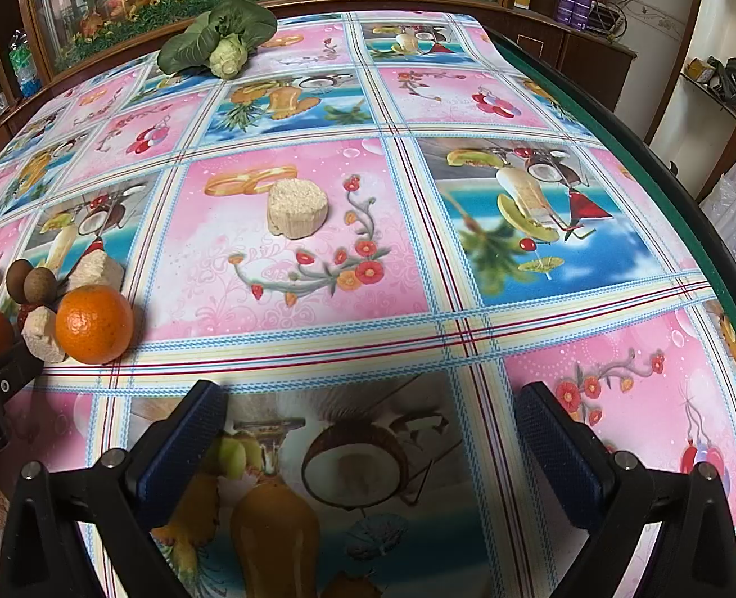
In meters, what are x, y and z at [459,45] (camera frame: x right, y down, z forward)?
(0.116, -0.319, 0.341)

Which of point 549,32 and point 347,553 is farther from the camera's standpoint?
point 549,32

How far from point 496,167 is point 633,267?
101 mm

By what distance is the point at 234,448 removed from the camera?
10.3 centimetres

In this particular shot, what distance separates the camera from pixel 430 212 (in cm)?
16.4

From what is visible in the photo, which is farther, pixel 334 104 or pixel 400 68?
pixel 400 68

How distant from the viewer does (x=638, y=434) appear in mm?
99

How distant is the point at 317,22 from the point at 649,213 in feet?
1.444

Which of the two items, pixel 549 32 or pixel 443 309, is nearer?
pixel 443 309

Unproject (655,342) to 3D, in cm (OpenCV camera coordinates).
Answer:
(13.7, 2.2, 12.2)

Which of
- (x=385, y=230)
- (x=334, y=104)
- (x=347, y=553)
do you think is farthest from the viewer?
(x=334, y=104)

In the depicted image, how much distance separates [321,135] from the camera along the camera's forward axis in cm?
20.5

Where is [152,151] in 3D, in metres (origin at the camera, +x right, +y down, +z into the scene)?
(-0.162, -0.109, 0.206)

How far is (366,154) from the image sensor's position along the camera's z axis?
0.626 ft

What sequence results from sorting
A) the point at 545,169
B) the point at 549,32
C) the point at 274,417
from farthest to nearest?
the point at 549,32 → the point at 545,169 → the point at 274,417

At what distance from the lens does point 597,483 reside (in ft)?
0.184

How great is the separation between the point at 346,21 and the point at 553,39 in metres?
1.043

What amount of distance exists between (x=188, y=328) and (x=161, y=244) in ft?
0.188

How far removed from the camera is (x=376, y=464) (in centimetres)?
10.1

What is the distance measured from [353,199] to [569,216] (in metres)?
0.121

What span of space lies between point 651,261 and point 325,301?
0.183m

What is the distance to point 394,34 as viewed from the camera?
34.0 cm

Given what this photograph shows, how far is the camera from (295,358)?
12.2 centimetres
